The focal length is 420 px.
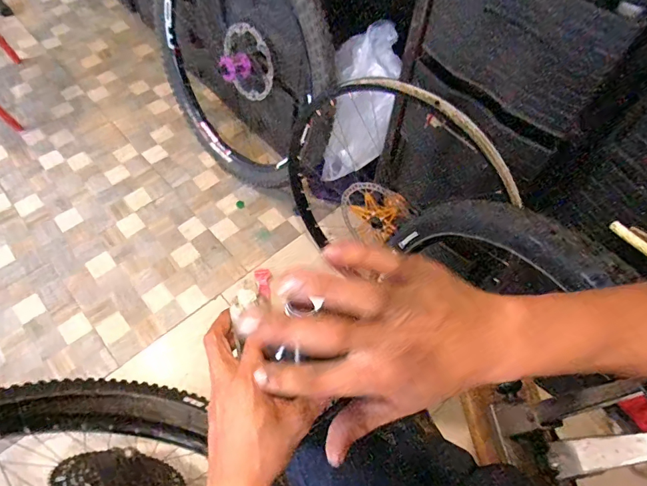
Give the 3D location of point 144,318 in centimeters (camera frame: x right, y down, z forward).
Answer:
(-49.3, 20.8, 115.3)

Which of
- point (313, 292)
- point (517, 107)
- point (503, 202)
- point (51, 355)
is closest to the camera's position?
point (313, 292)

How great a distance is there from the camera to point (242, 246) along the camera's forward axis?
1257 mm

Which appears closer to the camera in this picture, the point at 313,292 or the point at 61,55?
the point at 313,292

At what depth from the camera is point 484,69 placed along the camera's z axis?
0.695 meters

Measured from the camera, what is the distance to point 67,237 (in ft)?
4.115

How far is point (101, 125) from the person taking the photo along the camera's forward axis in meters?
1.484

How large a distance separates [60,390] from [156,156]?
0.805 m

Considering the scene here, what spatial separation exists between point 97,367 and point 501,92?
3.616ft

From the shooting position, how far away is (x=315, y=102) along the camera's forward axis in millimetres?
1012

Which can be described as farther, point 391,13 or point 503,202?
point 391,13

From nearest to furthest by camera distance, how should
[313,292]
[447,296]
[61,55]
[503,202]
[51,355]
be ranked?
[313,292]
[447,296]
[503,202]
[51,355]
[61,55]

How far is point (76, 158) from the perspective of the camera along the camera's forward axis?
1.409 metres

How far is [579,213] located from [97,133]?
1.483 m

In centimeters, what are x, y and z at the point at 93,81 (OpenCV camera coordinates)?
(-88.9, -62.4, 161.6)

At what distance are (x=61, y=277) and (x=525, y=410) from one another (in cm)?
120.8

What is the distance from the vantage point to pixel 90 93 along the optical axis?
5.159 feet

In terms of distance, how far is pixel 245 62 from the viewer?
1.167 meters

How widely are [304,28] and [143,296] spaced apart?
32.07 inches

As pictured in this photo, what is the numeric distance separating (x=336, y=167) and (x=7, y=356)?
37.91 inches

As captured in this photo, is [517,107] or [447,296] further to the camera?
[517,107]

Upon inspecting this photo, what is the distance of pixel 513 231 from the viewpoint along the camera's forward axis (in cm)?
76.7

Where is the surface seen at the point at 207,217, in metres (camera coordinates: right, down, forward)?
(-0.366, -0.081, 1.319)
